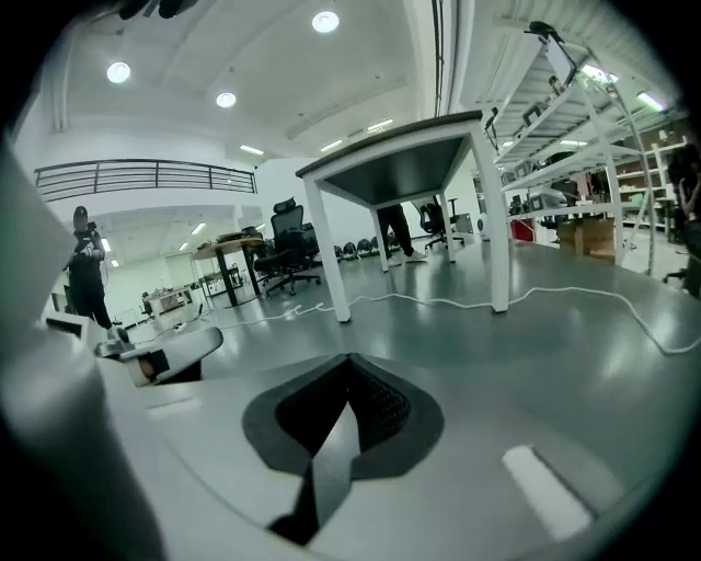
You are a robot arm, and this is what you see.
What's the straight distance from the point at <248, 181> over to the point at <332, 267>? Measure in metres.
Estimated: 5.925 metres.
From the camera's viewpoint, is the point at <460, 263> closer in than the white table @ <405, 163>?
nope
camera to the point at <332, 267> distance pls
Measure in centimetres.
Maybe 75.4 centimetres.
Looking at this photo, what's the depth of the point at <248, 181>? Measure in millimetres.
Around 4561 millimetres.
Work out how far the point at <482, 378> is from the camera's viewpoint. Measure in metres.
Close to 0.298 metres.
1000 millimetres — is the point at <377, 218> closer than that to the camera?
nope
